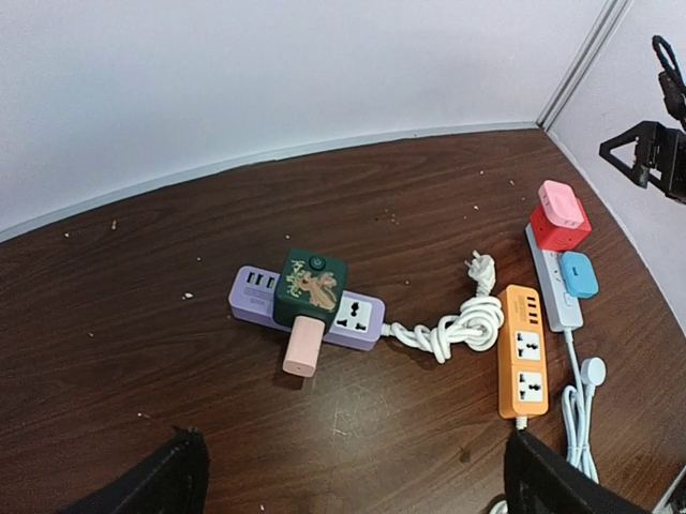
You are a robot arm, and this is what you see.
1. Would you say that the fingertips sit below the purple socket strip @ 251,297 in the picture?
Yes.
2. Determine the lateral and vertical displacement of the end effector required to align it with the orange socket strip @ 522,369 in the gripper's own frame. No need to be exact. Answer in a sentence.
To line the gripper up with the orange socket strip @ 522,369 in its own frame, it should move 186 mm to the right and 165 mm down.
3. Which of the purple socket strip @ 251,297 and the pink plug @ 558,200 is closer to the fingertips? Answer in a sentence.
It's the purple socket strip that's closer.
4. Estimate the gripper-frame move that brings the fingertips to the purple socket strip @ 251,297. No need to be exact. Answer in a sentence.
Move the gripper 106 mm to the left, 87 mm down and 247 mm forward.
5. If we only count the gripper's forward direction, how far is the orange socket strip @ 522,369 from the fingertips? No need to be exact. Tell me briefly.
Approximately 220 mm.
